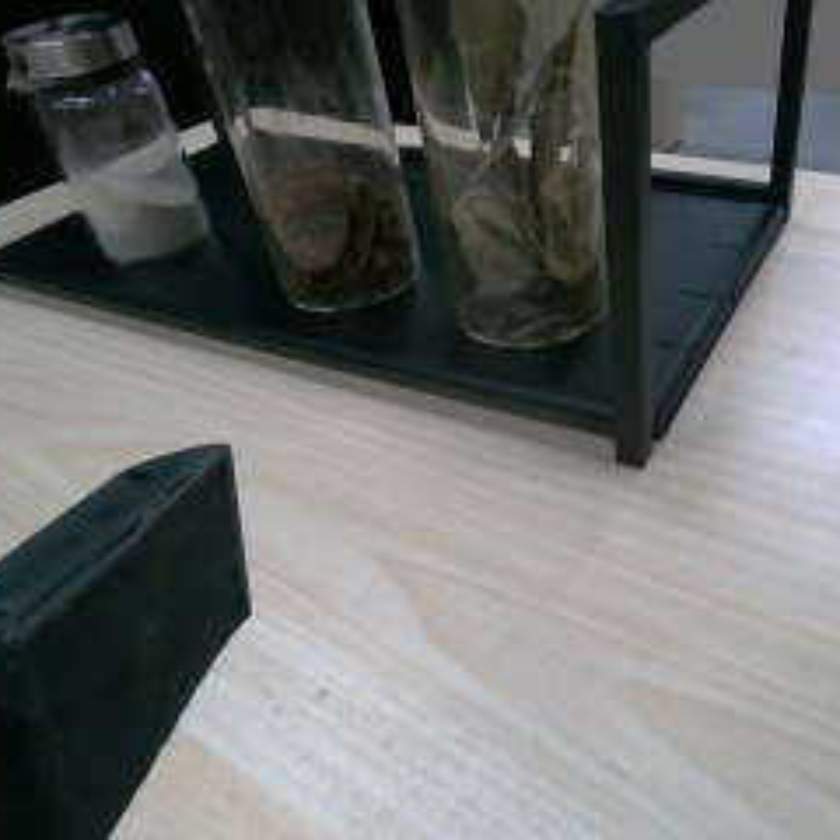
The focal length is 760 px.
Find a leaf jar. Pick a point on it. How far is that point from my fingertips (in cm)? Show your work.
Where the fingertips would meet: pixel (584, 464), depth: about 11.2 cm
Leaf jar: pixel (285, 47), depth: about 27.1 cm
Ahead = object depth - fingertip depth = 27.1 - 11.2 = 15.9 cm
Right of the fingertips: about -9.4 cm
Down from the fingertips: about -14.0 cm
Straight-line distance = sqrt(ahead^2 + right^2 + down^2) = sqrt(15.9^2 + (-9.4)^2 + (-14.0)^2) = 23.2 cm
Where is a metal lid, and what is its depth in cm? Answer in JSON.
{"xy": [64, 47], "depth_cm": 32.8}
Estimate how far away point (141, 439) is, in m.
0.291
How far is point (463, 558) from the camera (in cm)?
23.1
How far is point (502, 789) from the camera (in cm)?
17.5
